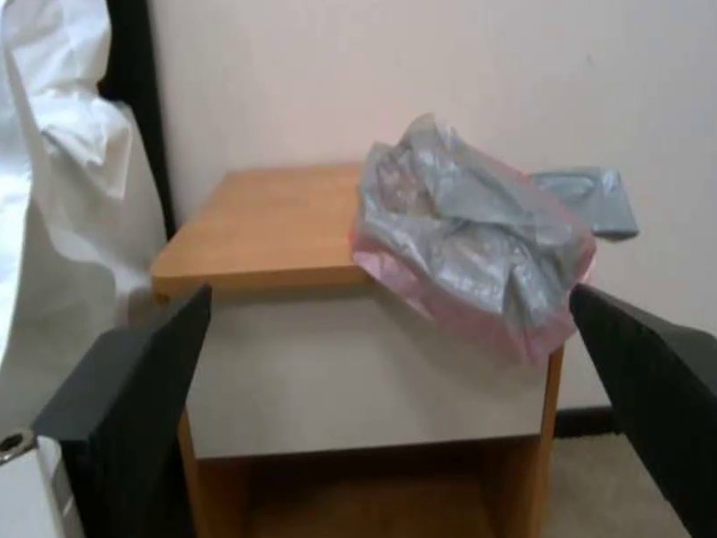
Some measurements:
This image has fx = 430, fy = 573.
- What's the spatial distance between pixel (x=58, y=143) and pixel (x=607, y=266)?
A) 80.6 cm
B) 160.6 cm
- A
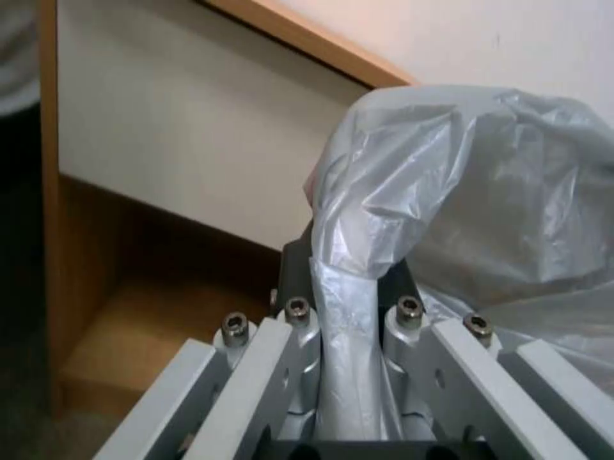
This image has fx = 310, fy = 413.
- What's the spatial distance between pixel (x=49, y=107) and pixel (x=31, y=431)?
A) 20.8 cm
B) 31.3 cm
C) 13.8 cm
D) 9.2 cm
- B
